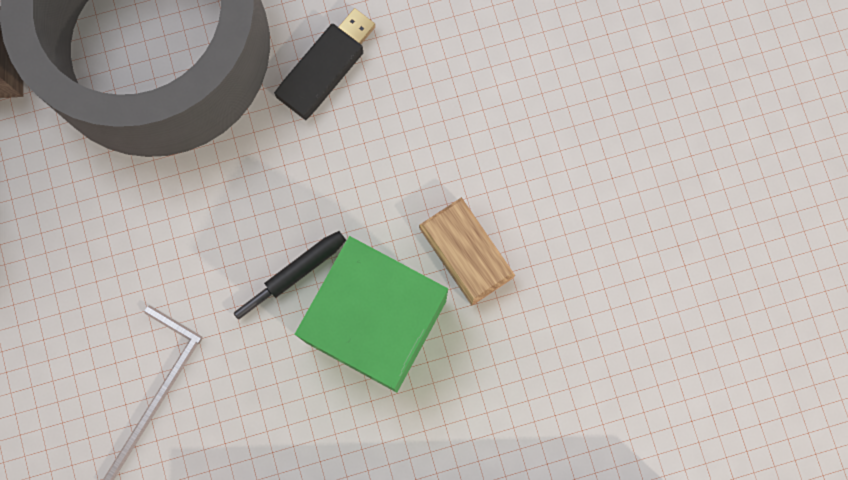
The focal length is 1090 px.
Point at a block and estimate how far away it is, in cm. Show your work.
Location: (372, 314)
Edges: (321, 286), (424, 341)
Apparent span = √((424 − 321)² + (341 − 286)²) = 117 px
Physical span ≈ 4.5 cm
Distance = focal length × physical span / apparent span = 1090 × 4.5 / 117 = 41.9 cm
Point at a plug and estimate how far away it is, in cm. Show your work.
Location: (295, 271)
Edges: (235, 316), (342, 235)
Apparent span = √((342 − 235)² + (316 − 235)²) = 134 px
Physical span ≈ 5.6 cm
Distance = focal length × physical span / apparent span = 1090 × 5.6 / 134 = 45.6 cm
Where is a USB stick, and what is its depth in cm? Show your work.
Location: (325, 64)
Edges: (289, 107), (365, 16)
Apparent span = √((365 − 289)² + (107 − 16)²) = 119 px
Physical span ≈ 5.4 cm
Distance = focal length × physical span / apparent span = 1090 × 5.4 / 119 = 49.5 cm
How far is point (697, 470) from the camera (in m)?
0.453
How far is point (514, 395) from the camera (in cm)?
45.8
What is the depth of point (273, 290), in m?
0.458
